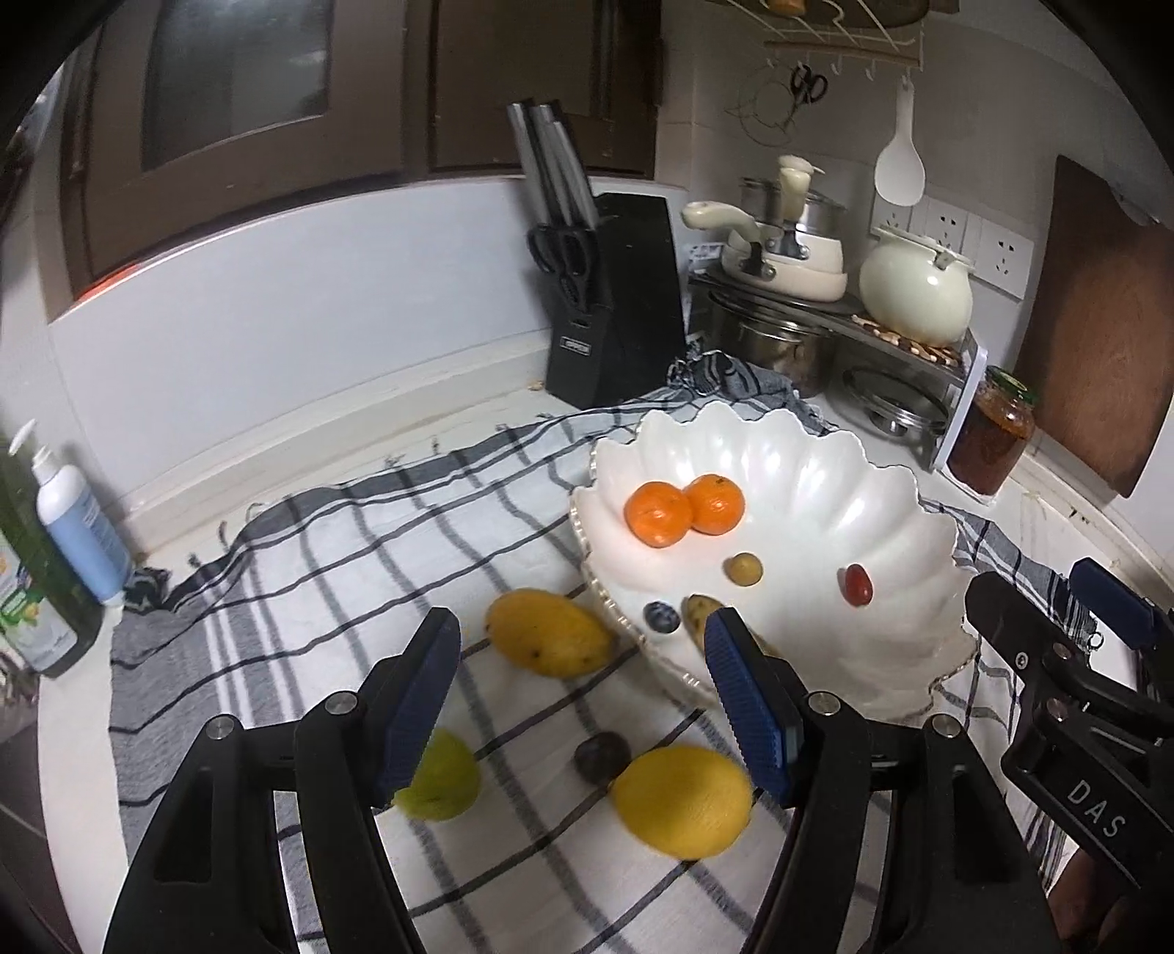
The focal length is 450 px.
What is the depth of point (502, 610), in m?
0.246
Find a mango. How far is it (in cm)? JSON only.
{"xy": [549, 630], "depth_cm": 23.7}
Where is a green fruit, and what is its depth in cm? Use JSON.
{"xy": [439, 778], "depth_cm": 16.4}
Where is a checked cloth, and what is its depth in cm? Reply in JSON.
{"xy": [330, 557], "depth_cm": 30.9}
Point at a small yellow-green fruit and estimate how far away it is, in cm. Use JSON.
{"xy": [743, 569], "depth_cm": 28.5}
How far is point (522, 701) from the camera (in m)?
0.235
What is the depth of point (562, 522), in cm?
35.1
